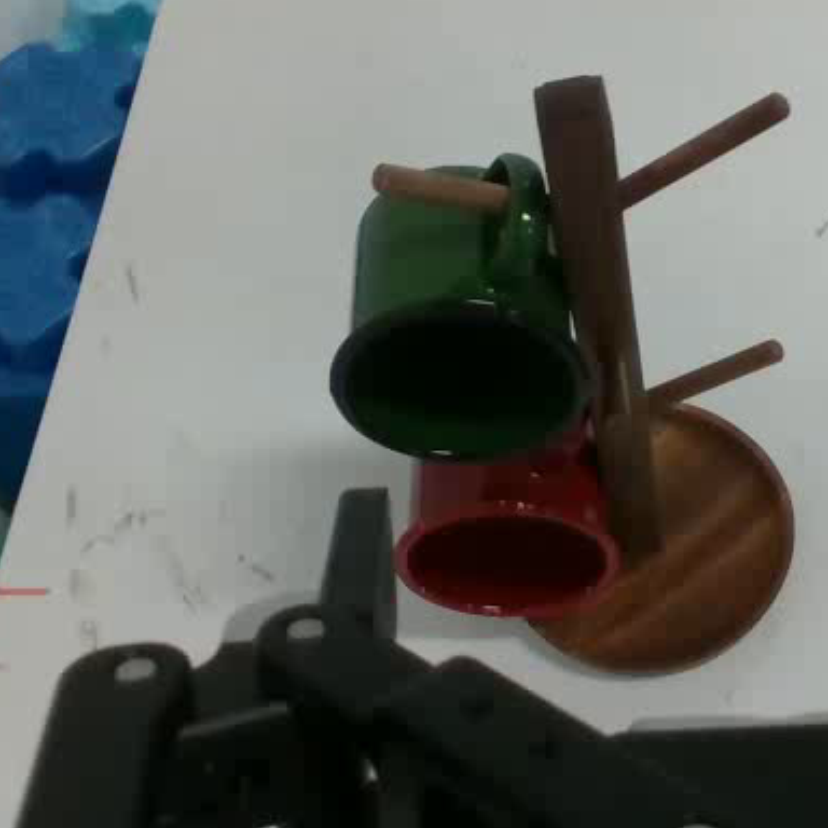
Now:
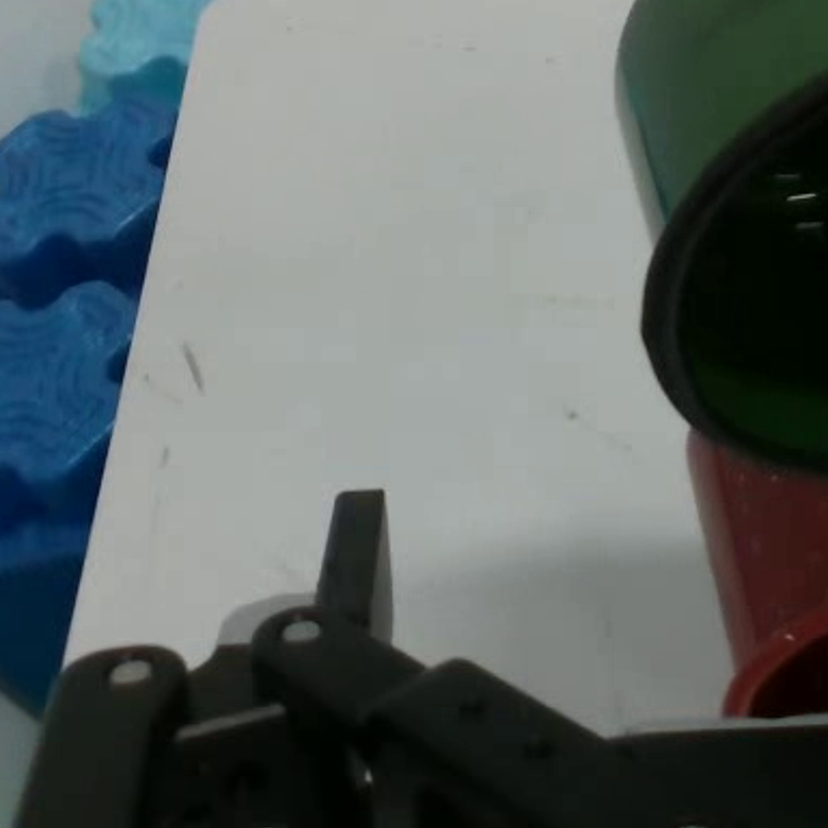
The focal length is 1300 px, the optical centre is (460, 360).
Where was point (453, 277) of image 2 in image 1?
[321, 243]
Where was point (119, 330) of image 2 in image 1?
[80, 238]
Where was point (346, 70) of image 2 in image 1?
[270, 59]
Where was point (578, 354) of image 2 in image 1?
hidden
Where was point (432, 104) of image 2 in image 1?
[329, 101]
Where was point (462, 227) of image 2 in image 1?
[333, 206]
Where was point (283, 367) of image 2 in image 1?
[194, 291]
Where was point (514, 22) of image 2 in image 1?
[399, 43]
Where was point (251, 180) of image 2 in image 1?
[189, 139]
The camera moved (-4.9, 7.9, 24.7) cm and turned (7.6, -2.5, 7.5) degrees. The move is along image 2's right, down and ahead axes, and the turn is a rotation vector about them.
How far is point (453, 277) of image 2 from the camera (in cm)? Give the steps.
In image 1: (321, 243)
Lens distortion: small
With the camera's turn undone = (321, 243) rotated by (-7.6, 2.5, -7.5) degrees = (376, 431)
Shift in y = 431 - 277 = 154 px
Pixels from centre = 431 - 360 = 71 px
Depth = (focal length · move down - pixels from centre · move ahead) / shift = (1300 · 7.9 - 71 · 24.7) / 154 = (10270 - 1753.7) / 154 = 8516.3 / 154 = 55.3 cm
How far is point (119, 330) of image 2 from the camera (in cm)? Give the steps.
In image 1: (80, 238)
Lens distortion: small
With the camera's turn undone = (80, 238) rotated by (-7.6, 2.5, -7.5) degrees = (140, 457)
Shift in y = 457 - 330 = 127 px
Pixels from centre = 457 - 360 = 97 px
Depth = (focal length · move down - pixels from centre · move ahead) / shift = (1300 · 7.9 - 97 · 24.7) / 127 = (10270 - 2395.9) / 127 = 7874.1 / 127 = 62.0 cm
